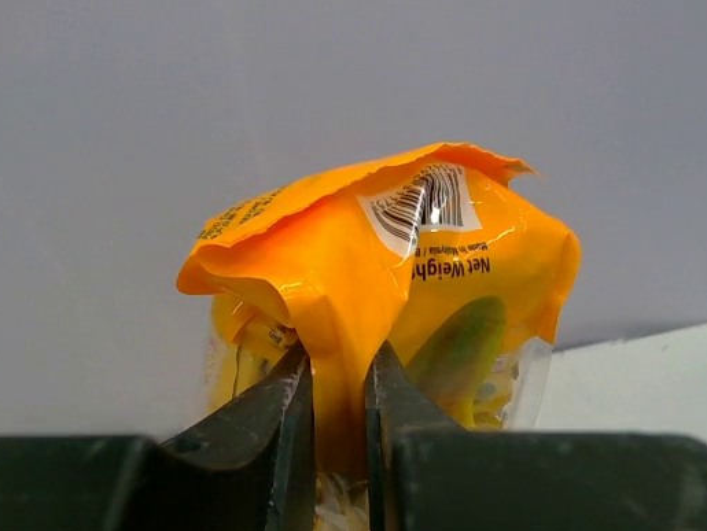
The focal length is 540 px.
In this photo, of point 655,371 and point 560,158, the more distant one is point 655,371.
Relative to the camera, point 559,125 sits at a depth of 45.1 cm.
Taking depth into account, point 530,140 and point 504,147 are 2.3 cm apart.
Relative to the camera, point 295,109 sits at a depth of 40.0 cm.
